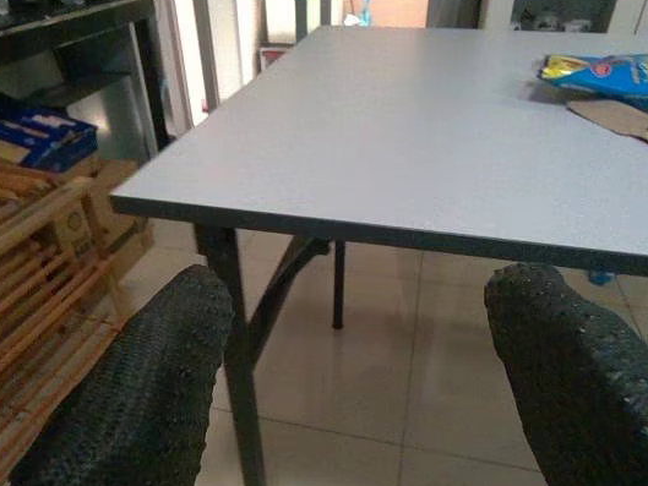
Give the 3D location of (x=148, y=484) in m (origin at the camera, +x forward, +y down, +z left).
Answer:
(0.061, 0.030, 0.022)

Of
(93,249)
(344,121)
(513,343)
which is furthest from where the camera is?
(93,249)

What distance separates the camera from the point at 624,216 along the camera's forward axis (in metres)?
0.318

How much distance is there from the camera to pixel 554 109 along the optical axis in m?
0.487

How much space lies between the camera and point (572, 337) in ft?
0.237

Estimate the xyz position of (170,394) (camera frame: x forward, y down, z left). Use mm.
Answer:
(68, 21, 21)

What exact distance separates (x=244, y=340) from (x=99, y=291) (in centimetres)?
75.1

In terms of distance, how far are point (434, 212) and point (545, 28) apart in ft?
3.754

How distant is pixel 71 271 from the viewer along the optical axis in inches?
38.70

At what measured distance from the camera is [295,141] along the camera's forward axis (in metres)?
0.433

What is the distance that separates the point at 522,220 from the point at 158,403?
0.291 metres

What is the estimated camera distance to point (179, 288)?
90 millimetres

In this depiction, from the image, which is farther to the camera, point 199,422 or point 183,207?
point 183,207

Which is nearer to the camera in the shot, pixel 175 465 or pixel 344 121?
pixel 175 465

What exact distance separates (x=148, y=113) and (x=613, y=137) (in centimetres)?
133.4

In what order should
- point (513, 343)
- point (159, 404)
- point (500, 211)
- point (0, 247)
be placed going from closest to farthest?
point (159, 404), point (513, 343), point (500, 211), point (0, 247)

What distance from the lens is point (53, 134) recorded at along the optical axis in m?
1.054

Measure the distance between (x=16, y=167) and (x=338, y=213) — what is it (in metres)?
0.832

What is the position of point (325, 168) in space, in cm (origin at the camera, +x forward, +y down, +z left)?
(38.6, -5.7, 0.0)

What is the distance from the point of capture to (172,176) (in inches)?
14.91

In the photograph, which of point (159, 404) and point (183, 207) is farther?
point (183, 207)

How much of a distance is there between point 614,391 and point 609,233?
0.898 ft

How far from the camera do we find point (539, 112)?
48.5 centimetres
